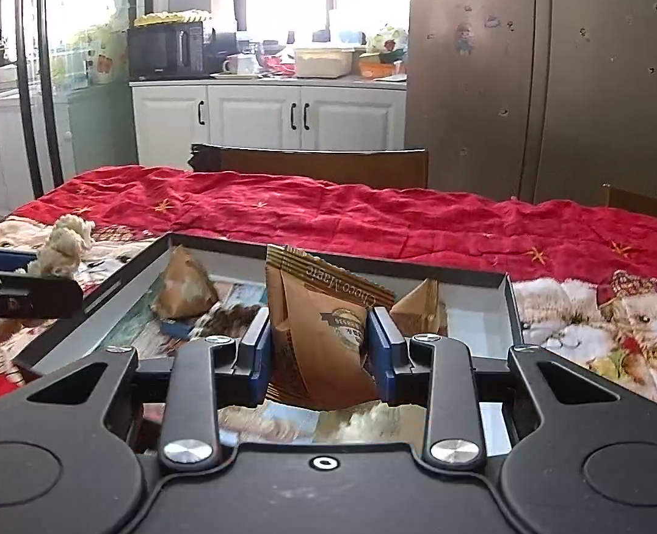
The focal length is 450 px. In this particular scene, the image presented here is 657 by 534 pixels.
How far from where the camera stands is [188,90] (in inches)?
74.89

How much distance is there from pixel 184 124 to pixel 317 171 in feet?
4.62

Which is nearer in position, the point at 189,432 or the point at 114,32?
the point at 189,432

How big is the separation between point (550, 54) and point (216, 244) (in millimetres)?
1230

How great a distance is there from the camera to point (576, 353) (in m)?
0.32

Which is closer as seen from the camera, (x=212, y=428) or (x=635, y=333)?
(x=212, y=428)

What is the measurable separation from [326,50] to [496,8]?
2.808 feet

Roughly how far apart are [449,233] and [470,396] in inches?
18.41

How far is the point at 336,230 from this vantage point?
52.3 centimetres

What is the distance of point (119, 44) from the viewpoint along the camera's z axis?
1976 mm

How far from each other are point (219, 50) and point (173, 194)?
5.405 feet

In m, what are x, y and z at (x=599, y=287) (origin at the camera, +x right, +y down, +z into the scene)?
(0.270, 0.028, 0.399)

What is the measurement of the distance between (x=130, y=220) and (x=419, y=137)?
3.501 feet

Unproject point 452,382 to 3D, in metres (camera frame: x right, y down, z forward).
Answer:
(0.023, 0.022, 0.080)

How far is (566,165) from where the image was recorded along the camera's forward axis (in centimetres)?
128.4

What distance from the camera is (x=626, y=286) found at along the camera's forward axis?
396 millimetres

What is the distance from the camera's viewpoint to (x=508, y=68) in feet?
3.97

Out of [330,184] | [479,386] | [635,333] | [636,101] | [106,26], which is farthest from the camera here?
[106,26]

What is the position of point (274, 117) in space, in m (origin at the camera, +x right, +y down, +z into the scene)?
(-0.230, -0.633, 1.853)

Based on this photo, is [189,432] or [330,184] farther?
[330,184]

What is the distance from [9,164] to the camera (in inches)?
85.95

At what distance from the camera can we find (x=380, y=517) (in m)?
0.05

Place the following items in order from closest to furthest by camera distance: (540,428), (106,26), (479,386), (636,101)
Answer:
(540,428), (479,386), (636,101), (106,26)
